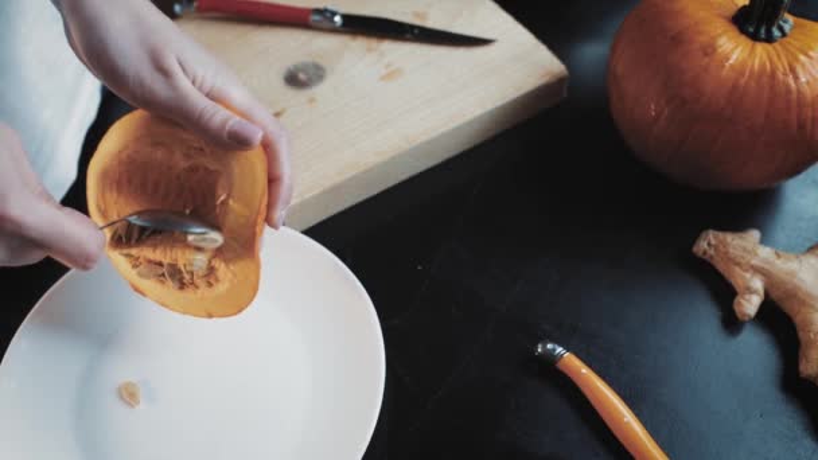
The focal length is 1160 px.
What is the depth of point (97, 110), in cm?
96.0
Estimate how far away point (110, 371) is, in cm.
78.3
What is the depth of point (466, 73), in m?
0.956
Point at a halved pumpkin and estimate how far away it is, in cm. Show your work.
Pixel: (187, 188)
Edge pixels: (120, 121), (241, 310)
Apparent span = sqrt((241 - 120)^2 + (310 - 121)^2) = 224 px
Physical span ≈ 14.4 cm
Distance = focal length * physical span / apparent span = 1160 * 14.4 / 224 = 74.6 cm
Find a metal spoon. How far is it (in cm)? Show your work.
Pixel: (175, 223)
Edge pixels: (101, 226), (224, 237)
Apparent span = sqrt((224 - 101)^2 + (237 - 226)^2) = 123 px
Physical span ≈ 7.9 cm
Distance = focal length * physical span / apparent span = 1160 * 7.9 / 123 = 74.5 cm
